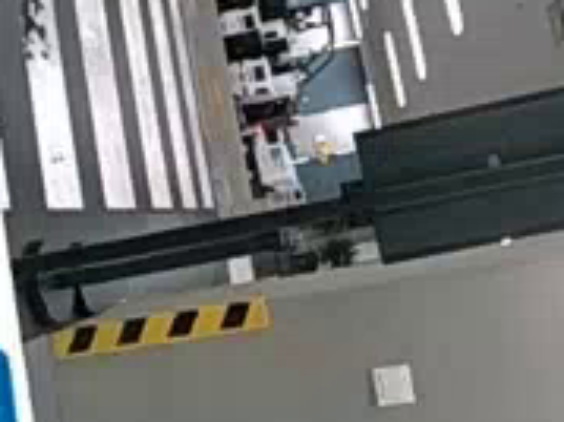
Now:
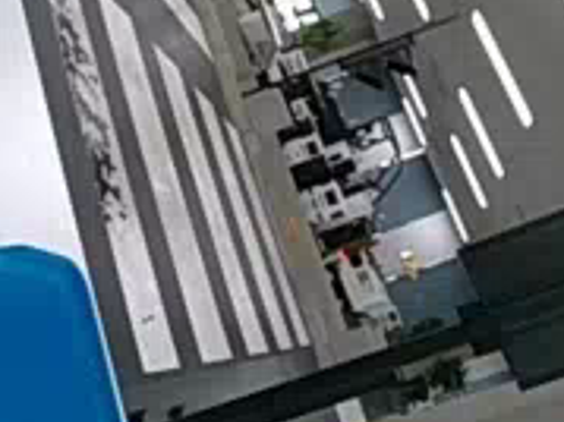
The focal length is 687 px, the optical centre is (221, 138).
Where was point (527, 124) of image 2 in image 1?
[457, 33]
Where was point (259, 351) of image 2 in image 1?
[164, 206]
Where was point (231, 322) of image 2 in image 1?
[140, 175]
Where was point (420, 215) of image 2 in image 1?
[342, 104]
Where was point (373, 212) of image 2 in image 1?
[297, 94]
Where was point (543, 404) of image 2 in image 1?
[404, 280]
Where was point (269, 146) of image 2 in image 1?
[206, 12]
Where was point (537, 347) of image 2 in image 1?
[403, 228]
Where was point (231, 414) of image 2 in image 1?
[120, 250]
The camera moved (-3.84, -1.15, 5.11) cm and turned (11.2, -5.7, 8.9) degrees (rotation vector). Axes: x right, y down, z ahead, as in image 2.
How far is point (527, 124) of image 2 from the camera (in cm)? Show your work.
Same point in image 1: (457, 33)
Lens distortion: small
With the camera's turn undone = (457, 33) rotated by (-11.2, 5.7, -8.9) degrees = (522, 125)
Shift in x = 522 - 527 = -5 px, too small to triangulate
Depth ≈ 655.6 cm
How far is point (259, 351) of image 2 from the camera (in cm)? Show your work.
Same point in image 1: (164, 206)
Lens distortion: small
With the camera's turn undone = (164, 206) rotated by (-11.2, 5.7, -8.9) degrees = (254, 348)
Shift in x = 254 - 259 = -5 px, too small to triangulate
Depth ≈ 439.7 cm
